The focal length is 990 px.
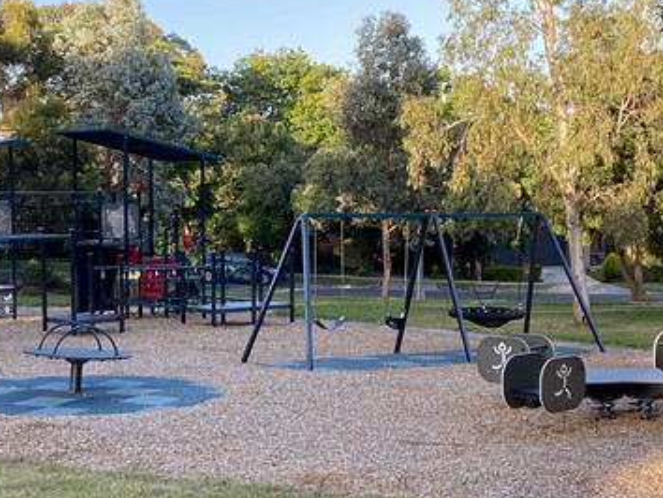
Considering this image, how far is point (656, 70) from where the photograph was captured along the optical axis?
2023 cm

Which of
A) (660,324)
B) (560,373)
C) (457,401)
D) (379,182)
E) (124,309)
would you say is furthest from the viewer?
(379,182)

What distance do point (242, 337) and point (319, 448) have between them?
9102 mm

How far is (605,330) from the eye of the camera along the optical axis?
65.2ft

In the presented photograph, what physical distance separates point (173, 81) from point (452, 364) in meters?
25.2

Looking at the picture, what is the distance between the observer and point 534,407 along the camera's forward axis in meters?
8.95

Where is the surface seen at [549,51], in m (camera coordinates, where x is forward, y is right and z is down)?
(21.00, 4.57, -4.14)

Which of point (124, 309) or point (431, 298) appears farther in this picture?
point (431, 298)

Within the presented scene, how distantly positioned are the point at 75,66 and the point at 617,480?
32525mm

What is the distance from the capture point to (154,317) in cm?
2104

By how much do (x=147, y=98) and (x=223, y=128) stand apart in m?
11.0

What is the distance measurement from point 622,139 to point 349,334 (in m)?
8.56

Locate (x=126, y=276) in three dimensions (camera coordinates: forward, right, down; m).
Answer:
(18.55, -3.87, 0.51)

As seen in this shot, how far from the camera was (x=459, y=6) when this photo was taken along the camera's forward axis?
69.6 feet

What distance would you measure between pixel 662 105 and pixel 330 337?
8837mm

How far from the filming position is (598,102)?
805 inches

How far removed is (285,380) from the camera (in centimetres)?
1170

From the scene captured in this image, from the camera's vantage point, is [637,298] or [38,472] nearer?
[38,472]

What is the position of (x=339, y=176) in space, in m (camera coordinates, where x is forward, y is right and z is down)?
(30.15, 0.25, -2.19)

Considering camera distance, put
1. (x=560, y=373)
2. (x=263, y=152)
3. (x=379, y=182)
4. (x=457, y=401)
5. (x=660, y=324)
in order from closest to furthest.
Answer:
(x=560, y=373) → (x=457, y=401) → (x=660, y=324) → (x=379, y=182) → (x=263, y=152)

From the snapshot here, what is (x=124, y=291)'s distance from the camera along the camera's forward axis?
17.7m

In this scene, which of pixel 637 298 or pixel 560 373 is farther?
pixel 637 298

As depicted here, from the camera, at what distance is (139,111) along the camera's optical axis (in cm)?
3464
